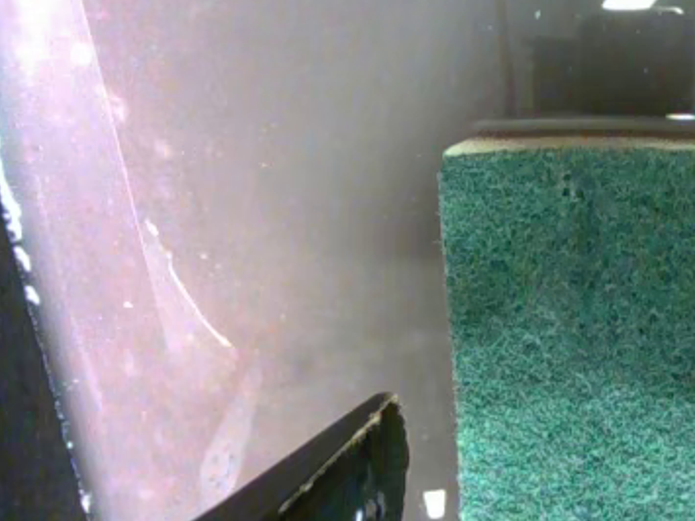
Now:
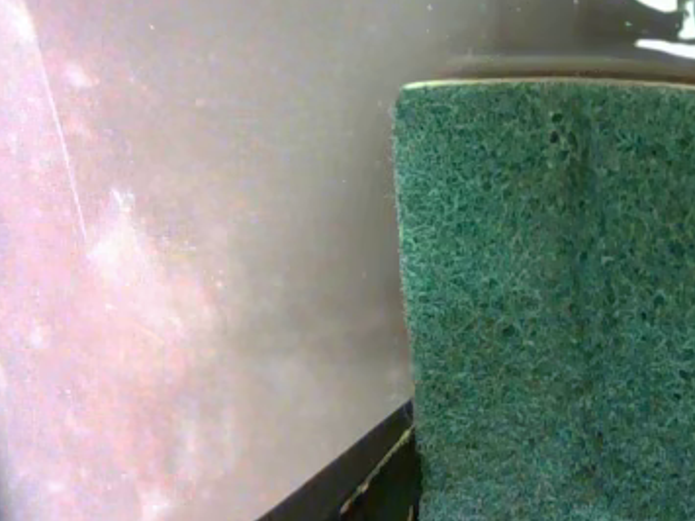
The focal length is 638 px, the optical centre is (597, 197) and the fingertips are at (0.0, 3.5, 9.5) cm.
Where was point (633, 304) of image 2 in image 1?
[632, 321]
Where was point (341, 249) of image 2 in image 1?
[384, 282]
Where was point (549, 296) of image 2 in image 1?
[563, 317]
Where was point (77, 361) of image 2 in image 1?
[163, 385]
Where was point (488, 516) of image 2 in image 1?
[515, 495]
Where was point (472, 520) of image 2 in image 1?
[503, 498]
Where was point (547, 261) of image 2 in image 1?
[561, 289]
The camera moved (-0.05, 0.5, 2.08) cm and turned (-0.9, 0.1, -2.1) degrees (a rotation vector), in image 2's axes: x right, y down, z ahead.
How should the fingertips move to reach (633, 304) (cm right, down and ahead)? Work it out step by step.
In image 1: (632, 321)
Lens distortion: small
Corrected for the turn = (632, 321) rotated by (0.9, -0.1, 2.1) degrees = (626, 312)
Disparity in y = 312 - 304 = 8 px, too small to triangulate
Depth ~ 7.7 cm
Right of the camera = (x - centre x) * depth / focal length = (633 - 597) * 7.7 / 638 = 0.4 cm
Down from the camera = (y - centre y) * depth / focal length = (304 - 197) * 7.7 / 638 = 1.3 cm
Offset = (right, down, depth) - fingertips = (0.4, 1.3, 7.7) - (0.0, 3.5, 9.5) = (0.4, -2.2, -1.8) cm
Between the fingers? no
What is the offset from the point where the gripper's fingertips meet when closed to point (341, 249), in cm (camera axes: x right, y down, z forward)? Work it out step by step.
In image 1: (384, 282)
Lens distortion: small
Corrected for the turn = (384, 282) rotated by (0.9, -0.1, 2.1) degrees = (380, 264)
Disparity in x = 380 - 341 = 39 px
Pixels from centre = 380 - 597 = -217 px
Depth = (focal length * move right - pixels from centre * move ahead) / disparity = (638 * (-0.05) - (-217) * 2.08) / 39 = (-31.9 - (-451.36)) / 39 = 419.46 / 39 = 10.8 cm
Right of the camera = (x - centre x) * depth / focal length = (341 - 597) * 10.8 / 638 = -4.3 cm
Down from the camera = (y - centre y) * depth / focal length = (249 - 197) * 10.8 / 638 = 0.9 cm
Offset = (right, down, depth) - fingertips = (-4.3, 0.9, 10.8) - (0.0, 3.5, 9.5) = (-4.3, -2.6, 1.3) cm
Between the fingers? no
